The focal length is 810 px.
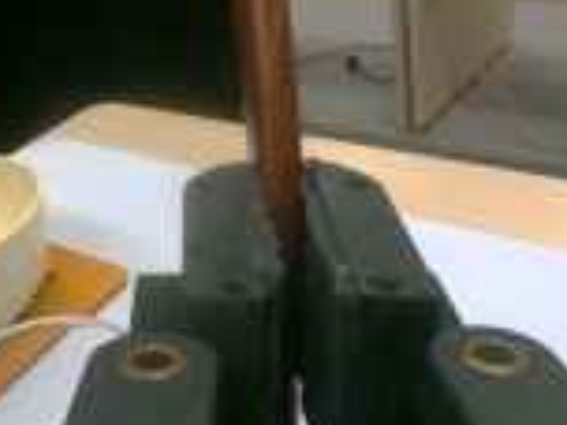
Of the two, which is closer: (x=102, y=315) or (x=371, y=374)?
(x=371, y=374)

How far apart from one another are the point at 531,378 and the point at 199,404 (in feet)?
0.088

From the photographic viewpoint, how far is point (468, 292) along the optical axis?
0.401 metres

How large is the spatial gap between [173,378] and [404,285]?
0.91 inches

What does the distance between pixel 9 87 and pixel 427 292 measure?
1.251m

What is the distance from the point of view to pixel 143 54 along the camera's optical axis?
145.9cm

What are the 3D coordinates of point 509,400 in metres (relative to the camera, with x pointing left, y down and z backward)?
(-0.017, 0.014, -0.065)

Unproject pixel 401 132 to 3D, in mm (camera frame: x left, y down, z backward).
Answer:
(-274, -193, -1963)

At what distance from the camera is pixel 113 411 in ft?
0.201

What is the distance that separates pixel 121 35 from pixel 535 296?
1.151 meters

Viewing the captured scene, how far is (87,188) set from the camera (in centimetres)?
53.5

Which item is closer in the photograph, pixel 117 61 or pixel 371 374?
pixel 371 374

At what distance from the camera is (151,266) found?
449 mm

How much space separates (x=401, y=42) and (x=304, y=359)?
182.3 cm

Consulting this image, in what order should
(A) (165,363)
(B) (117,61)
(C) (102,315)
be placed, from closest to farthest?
(A) (165,363) → (C) (102,315) → (B) (117,61)

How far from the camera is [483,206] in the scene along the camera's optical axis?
0.492 m

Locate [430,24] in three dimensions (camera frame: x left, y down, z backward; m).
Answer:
(-0.332, -0.432, -1.880)

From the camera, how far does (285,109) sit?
8.3cm

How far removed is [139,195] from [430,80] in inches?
58.97

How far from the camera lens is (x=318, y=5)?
2.778 m

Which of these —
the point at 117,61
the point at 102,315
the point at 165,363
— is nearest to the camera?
the point at 165,363

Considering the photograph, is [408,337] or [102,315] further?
[102,315]

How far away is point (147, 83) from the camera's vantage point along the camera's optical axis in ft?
4.863
